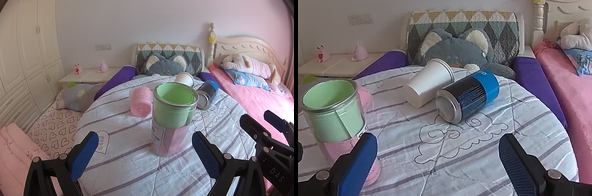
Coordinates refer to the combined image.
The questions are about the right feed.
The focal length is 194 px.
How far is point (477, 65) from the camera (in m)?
0.94
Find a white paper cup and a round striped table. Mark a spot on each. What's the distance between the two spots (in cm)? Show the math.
White paper cup: pixel (429, 82), depth ≈ 37.1 cm
Round striped table: pixel (455, 184), depth ≈ 21.6 cm
Offset across the image ≈ 13.4 cm
Depth offset = 37.1 - 21.6 = 15.5 cm
Straight-line distance = sqrt(offset across the image^2 + depth offset^2) = sqrt(13.4^2 + 15.5^2) = 20.5 cm
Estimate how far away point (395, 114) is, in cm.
36.0
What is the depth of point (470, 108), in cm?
31.1
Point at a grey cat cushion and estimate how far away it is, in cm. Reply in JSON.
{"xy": [455, 52], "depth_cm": 96.1}
